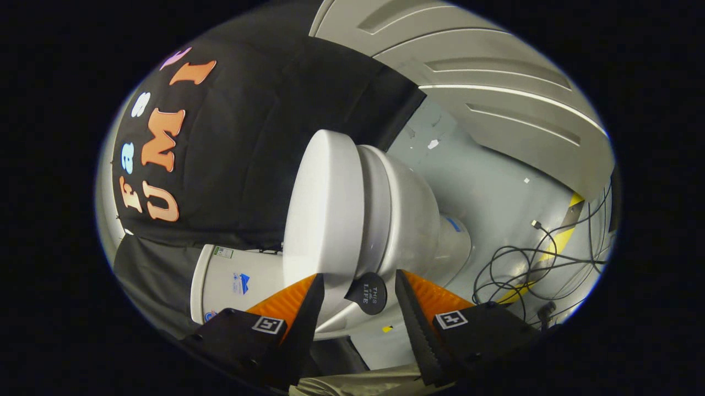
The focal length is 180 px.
closest between the spot at (214, 218) and the floor located at (485, 181): the floor located at (485, 181)
excess range of the spot at (293, 163) relative to the spot at (239, 298): 24 inches
range to the white cistern located at (232, 278): 16 inches
depth of the spot at (261, 226): 47 inches
